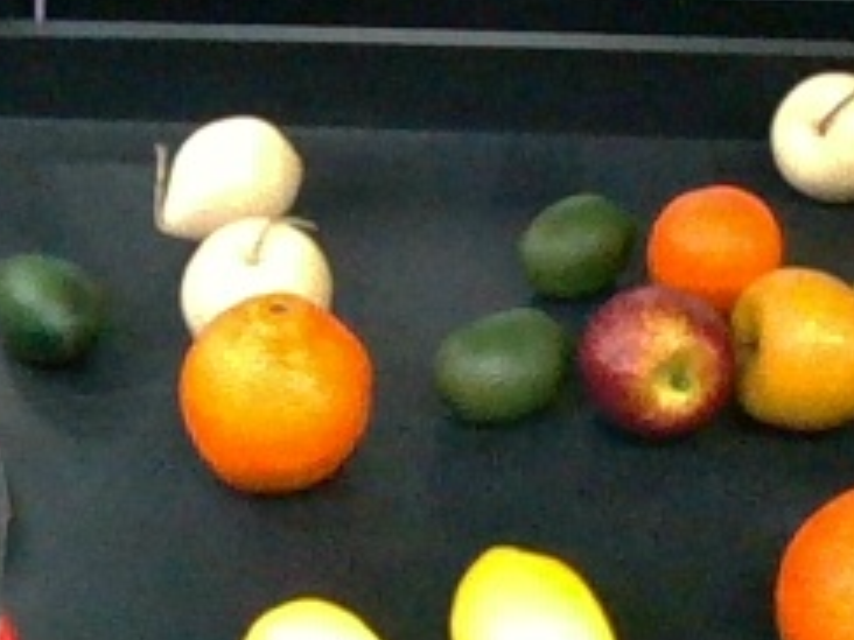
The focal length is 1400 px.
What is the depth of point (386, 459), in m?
0.75
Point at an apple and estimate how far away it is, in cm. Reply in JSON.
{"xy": [652, 344], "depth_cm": 73.8}
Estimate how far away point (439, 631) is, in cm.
65.0
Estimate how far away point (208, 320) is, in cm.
78.5
